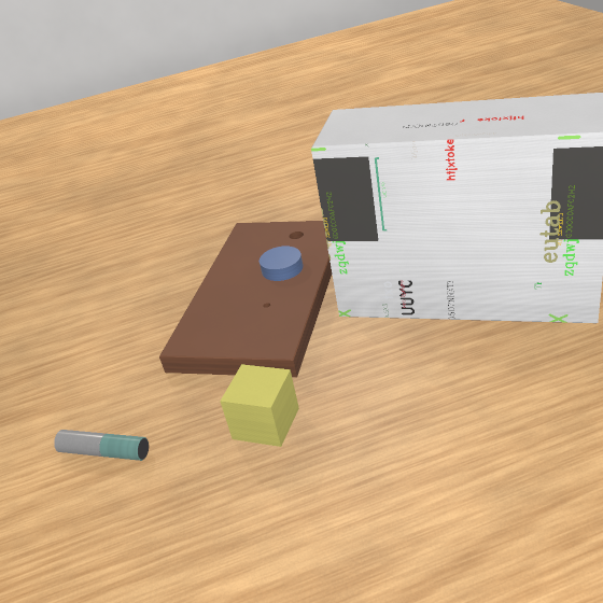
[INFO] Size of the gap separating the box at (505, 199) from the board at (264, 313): 12 millimetres
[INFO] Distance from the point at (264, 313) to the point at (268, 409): 86 millimetres
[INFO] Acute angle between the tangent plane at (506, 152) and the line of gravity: 0 degrees
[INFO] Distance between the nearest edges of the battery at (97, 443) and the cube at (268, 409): 38 millimetres
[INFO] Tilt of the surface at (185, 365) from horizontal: 90 degrees
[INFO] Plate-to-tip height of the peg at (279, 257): 8 millimetres
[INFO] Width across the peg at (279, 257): 24 millimetres
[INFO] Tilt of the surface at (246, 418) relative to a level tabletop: 90 degrees
